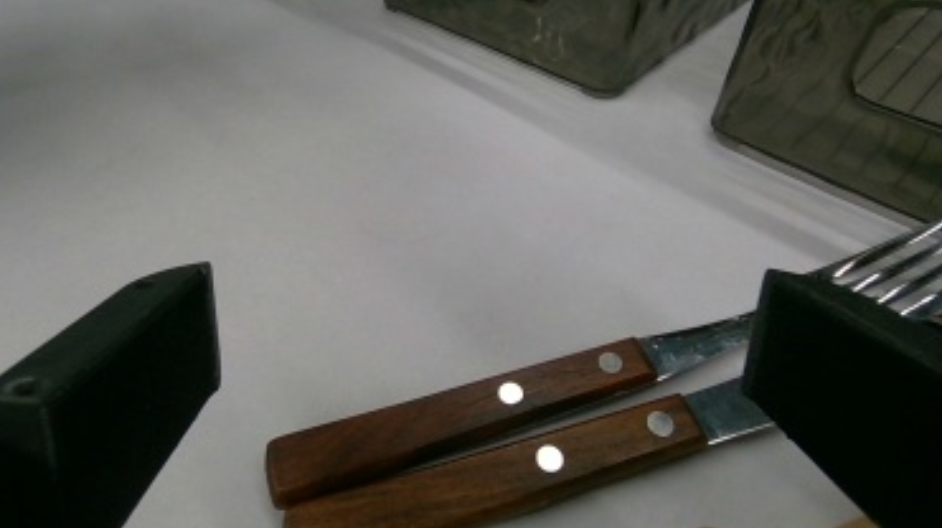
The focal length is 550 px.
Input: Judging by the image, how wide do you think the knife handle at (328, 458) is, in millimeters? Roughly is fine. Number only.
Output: 13
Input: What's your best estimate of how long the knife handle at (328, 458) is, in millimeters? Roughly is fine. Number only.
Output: 95
